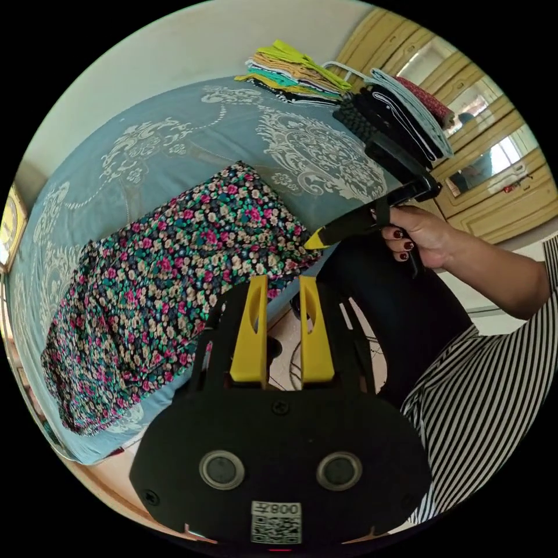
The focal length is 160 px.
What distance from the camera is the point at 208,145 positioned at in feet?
1.28

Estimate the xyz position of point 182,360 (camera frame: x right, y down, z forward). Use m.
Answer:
(-0.196, 0.151, 0.267)

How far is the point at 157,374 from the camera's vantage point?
242 millimetres

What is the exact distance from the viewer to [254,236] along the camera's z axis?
34.4cm

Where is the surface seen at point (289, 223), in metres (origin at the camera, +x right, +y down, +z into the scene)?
(0.018, -0.136, 0.352)

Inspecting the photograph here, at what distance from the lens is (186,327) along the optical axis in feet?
0.93

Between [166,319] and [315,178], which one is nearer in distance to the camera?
[166,319]

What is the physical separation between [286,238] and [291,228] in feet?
0.09

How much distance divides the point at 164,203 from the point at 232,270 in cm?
27.6

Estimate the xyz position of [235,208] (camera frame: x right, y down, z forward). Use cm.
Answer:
(-10.4, -17.1, 33.8)

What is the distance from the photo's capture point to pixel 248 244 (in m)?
0.34

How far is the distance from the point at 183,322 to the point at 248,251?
0.19 meters

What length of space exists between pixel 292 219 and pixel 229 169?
0.670 feet

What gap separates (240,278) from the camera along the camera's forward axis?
0.32 metres

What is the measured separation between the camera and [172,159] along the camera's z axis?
0.35 m

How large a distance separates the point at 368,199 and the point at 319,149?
27.1 centimetres

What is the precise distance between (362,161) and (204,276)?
77.0 cm

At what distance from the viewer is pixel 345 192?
471 millimetres

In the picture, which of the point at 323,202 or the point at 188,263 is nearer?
the point at 188,263

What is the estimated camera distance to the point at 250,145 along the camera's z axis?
0.43 metres

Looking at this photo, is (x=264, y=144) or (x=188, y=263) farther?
(x=264, y=144)
